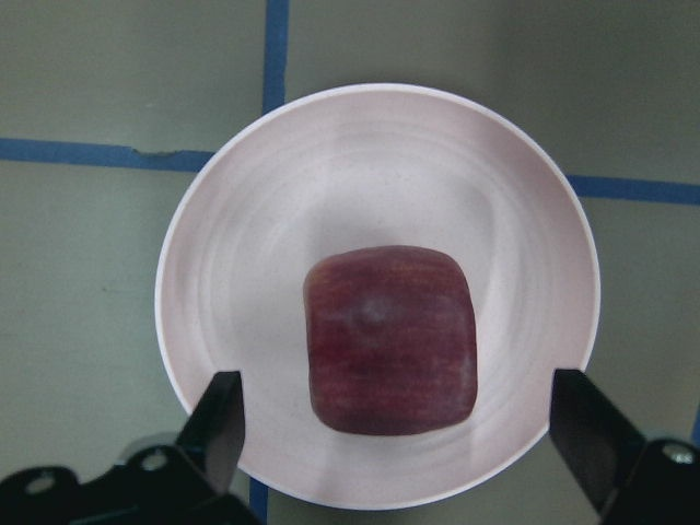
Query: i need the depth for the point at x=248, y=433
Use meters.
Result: 0.248 m
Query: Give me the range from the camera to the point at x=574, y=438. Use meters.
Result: 0.127 m
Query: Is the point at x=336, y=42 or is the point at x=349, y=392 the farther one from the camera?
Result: The point at x=336, y=42
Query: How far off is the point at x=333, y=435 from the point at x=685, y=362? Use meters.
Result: 0.188 m
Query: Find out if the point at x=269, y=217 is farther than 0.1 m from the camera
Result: Yes
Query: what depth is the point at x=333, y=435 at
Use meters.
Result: 0.258 m
